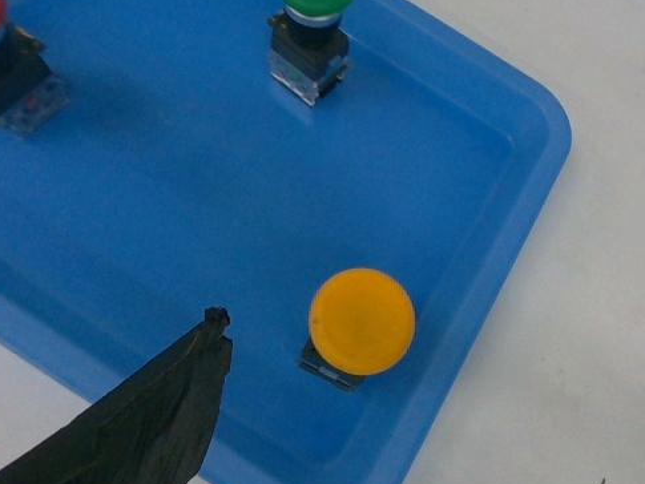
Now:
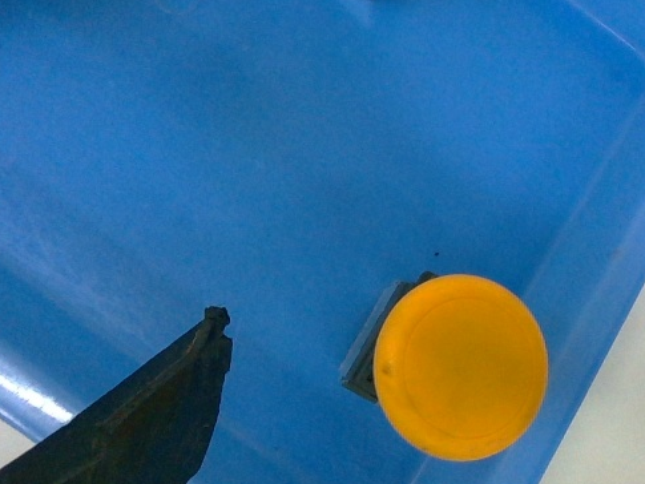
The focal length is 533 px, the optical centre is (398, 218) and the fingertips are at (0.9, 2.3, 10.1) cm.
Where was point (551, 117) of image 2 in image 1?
[443, 180]
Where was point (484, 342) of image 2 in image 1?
[373, 304]
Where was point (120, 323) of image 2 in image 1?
[141, 336]
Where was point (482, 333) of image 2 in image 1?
[371, 298]
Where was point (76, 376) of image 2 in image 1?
[113, 362]
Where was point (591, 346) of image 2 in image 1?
[464, 331]
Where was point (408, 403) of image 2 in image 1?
[329, 339]
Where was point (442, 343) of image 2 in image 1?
[348, 304]
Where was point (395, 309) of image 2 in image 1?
[320, 289]
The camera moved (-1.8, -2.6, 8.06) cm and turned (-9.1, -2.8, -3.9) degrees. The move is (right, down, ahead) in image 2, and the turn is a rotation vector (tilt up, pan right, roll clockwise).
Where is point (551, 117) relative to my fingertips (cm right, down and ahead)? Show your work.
Match in image 1: (443, 180)
Lens distortion: small
With the camera's turn undone = (443, 180) rotated by (9.1, 2.8, 3.9) degrees = (476, 97)
Shift in x = 476 - 551 = -75 px
Pixels from centre = 476 - 398 = 78 px
Depth = (focal length * move right - pixels from centre * move ahead) / shift = (533 * (-1.8) - 78 * 8.06) / (-75) = (-959.4 - 628.68) / (-75) = -1588.08 / (-75) = 21.2 cm
Right of the camera = (x - centre x) * depth / focal length = (551 - 398) * 21.2 / 533 = 6.1 cm
Down from the camera = (y - centre y) * depth / focal length = (117 - 218) * 21.2 / 533 = -4.0 cm
From the fingertips = (right, down, depth) - fingertips = (6.1, -4.0, 21.2) - (0.9, 2.3, 10.1) = (5.2, -6.3, 11.1) cm
Would the fingertips close on that exact spot? no
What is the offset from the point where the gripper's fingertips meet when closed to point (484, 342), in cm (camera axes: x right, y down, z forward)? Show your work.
Match in image 1: (373, 304)
Lens distortion: small
With the camera's turn undone = (373, 304) rotated by (9.1, 2.8, 3.9) degrees = (396, 218)
Shift in y = 218 - 342 = -124 px
Pixels from centre = 218 - 218 = 0 px
Depth = (focal length * move down - pixels from centre * move ahead) / shift = (533 * (-2.6) - 0 * 8.06) / (-124) = (-1385.8 - 0) / (-124) = -1385.8 / (-124) = 11.2 cm
Right of the camera = (x - centre x) * depth / focal length = (484 - 398) * 11.2 / 533 = 1.8 cm
Down from the camera = (y - centre y) * depth / focal length = (342 - 218) * 11.2 / 533 = 2.6 cm
From the fingertips = (right, down, depth) - fingertips = (1.8, 2.6, 11.2) - (0.9, 2.3, 10.1) = (0.9, 0.3, 1.1) cm
Would the fingertips close on that exact spot? maybe
